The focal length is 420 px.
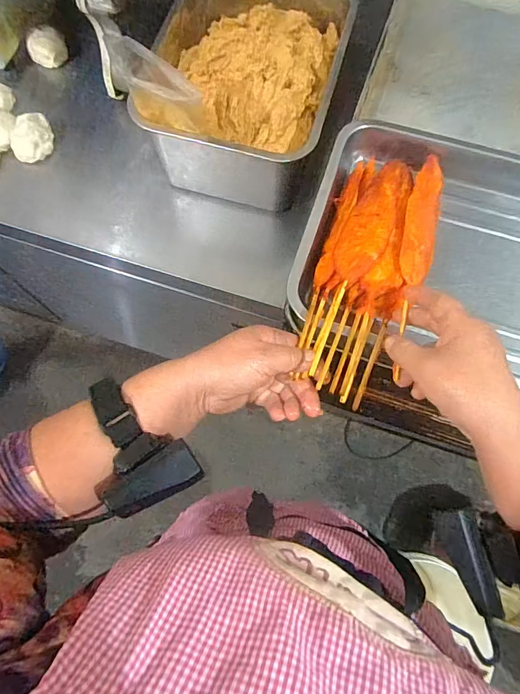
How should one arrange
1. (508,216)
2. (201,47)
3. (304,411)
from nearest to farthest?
1. (304,411)
2. (508,216)
3. (201,47)

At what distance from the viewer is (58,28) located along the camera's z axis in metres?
0.796

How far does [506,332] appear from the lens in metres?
0.444

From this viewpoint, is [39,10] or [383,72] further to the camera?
[39,10]

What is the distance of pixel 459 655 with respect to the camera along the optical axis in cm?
34.7

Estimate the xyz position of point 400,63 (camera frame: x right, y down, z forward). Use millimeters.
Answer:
(182, -365, 548)

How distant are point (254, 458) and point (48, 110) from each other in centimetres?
102.9

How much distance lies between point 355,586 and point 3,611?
0.738ft

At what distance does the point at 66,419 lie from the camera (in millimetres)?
330

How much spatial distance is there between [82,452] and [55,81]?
783 millimetres

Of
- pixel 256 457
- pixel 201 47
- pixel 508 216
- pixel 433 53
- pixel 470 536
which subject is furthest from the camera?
pixel 256 457

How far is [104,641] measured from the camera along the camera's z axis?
0.210 metres

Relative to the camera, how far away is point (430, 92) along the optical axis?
21.14 inches

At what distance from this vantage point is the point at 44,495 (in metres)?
0.308

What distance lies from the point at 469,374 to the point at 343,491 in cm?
115.4

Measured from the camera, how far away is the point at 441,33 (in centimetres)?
56.2

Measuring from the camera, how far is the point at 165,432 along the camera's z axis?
343mm

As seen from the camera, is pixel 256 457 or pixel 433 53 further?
pixel 256 457

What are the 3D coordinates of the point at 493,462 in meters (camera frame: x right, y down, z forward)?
(0.158, 0.078, 0.287)

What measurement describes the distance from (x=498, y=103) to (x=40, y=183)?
0.721 metres

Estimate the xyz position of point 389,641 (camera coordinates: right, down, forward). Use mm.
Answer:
(76, 172, 248)

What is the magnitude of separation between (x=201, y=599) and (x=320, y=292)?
0.275 m

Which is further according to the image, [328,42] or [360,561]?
[328,42]
